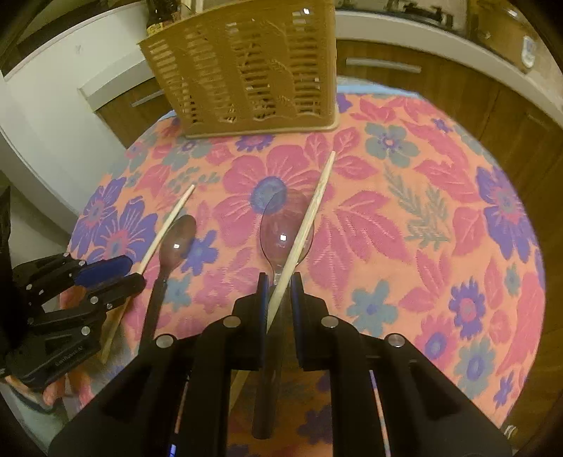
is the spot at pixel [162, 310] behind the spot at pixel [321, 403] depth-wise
yes

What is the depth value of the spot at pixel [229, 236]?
approx. 16.5 centimeters

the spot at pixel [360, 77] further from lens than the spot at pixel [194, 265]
yes

